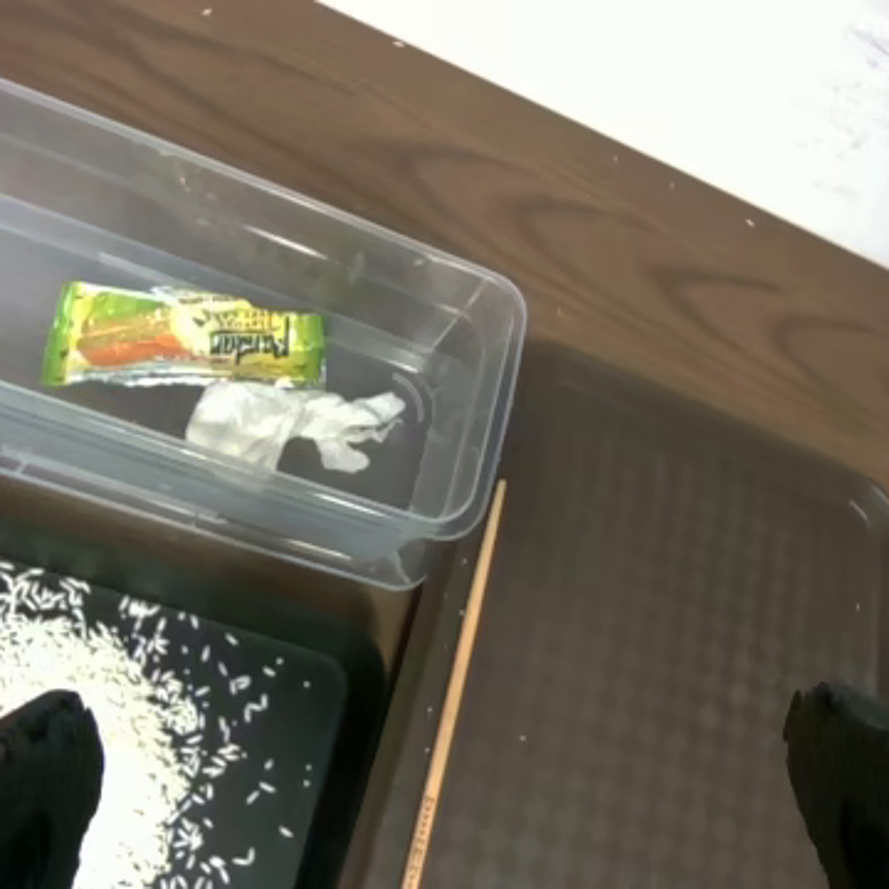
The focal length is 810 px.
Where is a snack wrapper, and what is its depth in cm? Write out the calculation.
Position in the image: (176, 334)
Edge pixels: (53, 333), (322, 335)
Apparent size = √((322 - 53)² + (335 - 333)²) = 269 px
Physical size ≈ 13.1 cm
Depth = focal length · physical size / apparent size = 810 · 13.1 / 269 = 39.4 cm
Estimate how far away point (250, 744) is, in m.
0.365
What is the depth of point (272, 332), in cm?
41.8
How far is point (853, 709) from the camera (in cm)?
8.9
